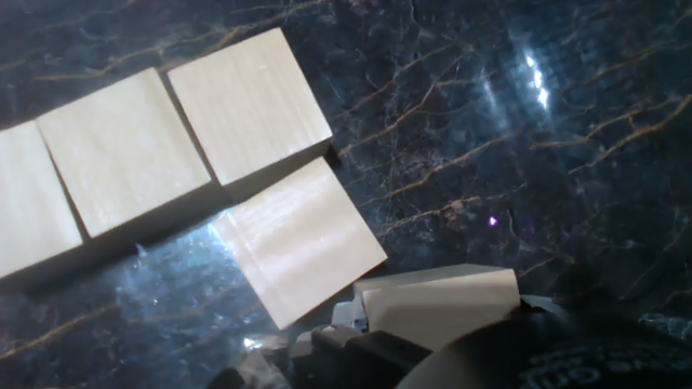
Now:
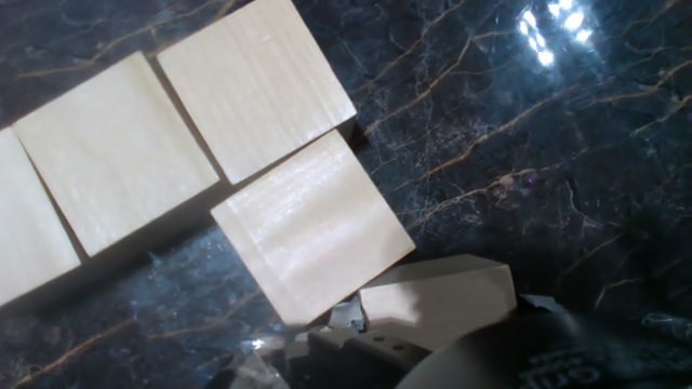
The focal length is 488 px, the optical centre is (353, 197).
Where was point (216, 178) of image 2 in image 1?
[208, 179]
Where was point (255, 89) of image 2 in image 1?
[249, 107]
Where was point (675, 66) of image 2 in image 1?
[603, 122]
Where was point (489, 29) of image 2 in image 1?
[450, 78]
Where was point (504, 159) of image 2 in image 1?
[456, 187]
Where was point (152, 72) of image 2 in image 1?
[163, 86]
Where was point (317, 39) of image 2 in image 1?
[303, 71]
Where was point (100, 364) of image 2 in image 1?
[81, 343]
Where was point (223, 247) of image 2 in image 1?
[204, 245]
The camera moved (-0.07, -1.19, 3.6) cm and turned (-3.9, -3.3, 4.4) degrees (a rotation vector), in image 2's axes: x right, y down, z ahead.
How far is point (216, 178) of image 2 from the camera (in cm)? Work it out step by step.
Same point in image 1: (208, 179)
Lens distortion: small
Without the rotation = (208, 179) rotated by (3.9, 3.3, -4.4) degrees = (235, 156)
Shift in y = 156 - 178 = -22 px
Pixels from centre = 156 - 197 = -41 px
Depth = (focal length * move down - pixels from centre * move ahead) / shift = (488 * (-1.19) - (-41) * 3.6) / (-22) = (-580.72 - (-147.6)) / (-22) = -433.12 / (-22) = 19.7 cm
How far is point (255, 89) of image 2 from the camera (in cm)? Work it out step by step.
Same point in image 1: (249, 107)
Lens distortion: small
Without the rotation = (249, 107) rotated by (3.9, 3.3, -4.4) degrees = (269, 81)
Shift in x = 269 - 255 = 14 px
Pixels from centre = 269 - 353 = -84 px
Depth = (focal length * move right - pixels from centre * move ahead) / shift = (488 * (-0.07) - (-84) * 3.6) / 14 = (-34.16 - (-302.4)) / 14 = 268.24 / 14 = 19.2 cm
